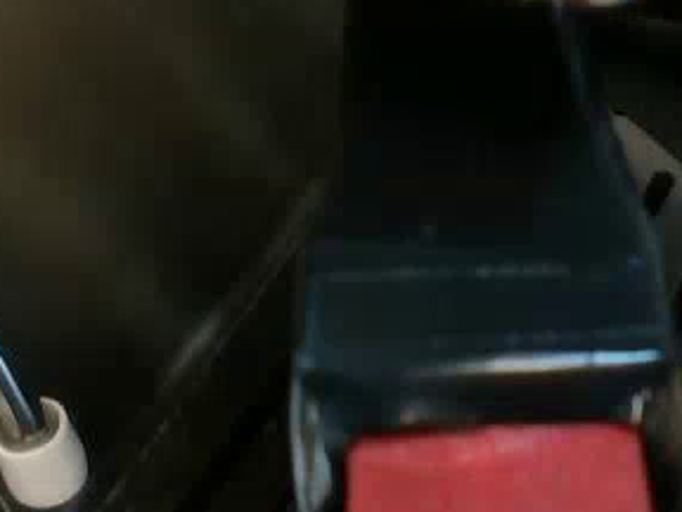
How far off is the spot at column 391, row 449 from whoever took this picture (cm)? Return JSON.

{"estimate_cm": 9}

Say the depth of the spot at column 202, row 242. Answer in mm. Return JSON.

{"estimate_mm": 271}

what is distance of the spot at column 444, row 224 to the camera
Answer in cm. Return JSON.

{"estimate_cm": 10}

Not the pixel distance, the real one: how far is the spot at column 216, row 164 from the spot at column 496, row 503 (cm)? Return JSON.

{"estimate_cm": 19}

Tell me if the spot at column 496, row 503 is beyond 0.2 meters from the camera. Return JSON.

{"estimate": false}

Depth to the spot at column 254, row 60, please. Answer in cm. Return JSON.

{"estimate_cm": 27}

